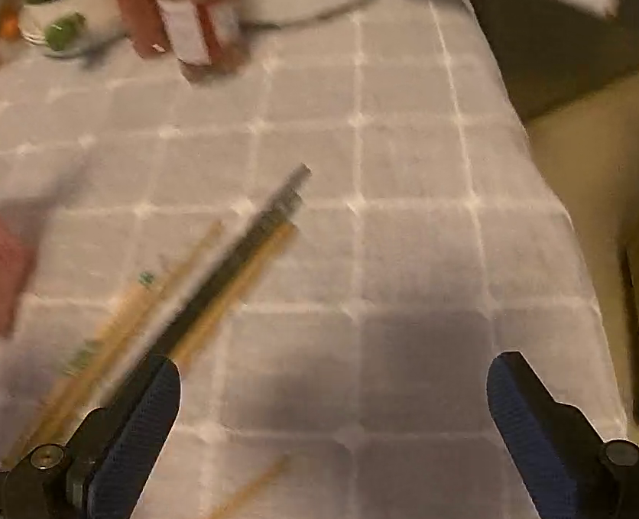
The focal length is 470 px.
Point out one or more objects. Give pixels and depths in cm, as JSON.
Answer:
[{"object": "chopsticks", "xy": [210, 287], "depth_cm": 26.5}]

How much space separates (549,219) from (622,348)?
382 mm

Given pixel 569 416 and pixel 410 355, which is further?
pixel 410 355

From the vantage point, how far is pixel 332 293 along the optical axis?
0.845 ft

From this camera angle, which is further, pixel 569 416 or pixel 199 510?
pixel 199 510

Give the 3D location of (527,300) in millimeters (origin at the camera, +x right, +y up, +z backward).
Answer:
(114, -24, -241)

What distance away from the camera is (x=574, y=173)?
2.167 ft

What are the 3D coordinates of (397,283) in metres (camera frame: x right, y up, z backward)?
(0.043, -0.013, -0.256)

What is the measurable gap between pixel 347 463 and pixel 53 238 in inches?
9.68

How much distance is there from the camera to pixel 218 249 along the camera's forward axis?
0.918 ft

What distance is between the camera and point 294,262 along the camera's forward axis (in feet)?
0.886

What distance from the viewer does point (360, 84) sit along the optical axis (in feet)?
1.110

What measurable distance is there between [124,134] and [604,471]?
36.8 cm

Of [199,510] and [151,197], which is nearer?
[199,510]

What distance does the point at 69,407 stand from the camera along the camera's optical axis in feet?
0.756

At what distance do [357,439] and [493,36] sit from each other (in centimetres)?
51.6

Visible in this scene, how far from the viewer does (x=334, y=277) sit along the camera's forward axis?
0.262 meters

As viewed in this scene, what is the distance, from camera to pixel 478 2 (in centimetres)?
46.7
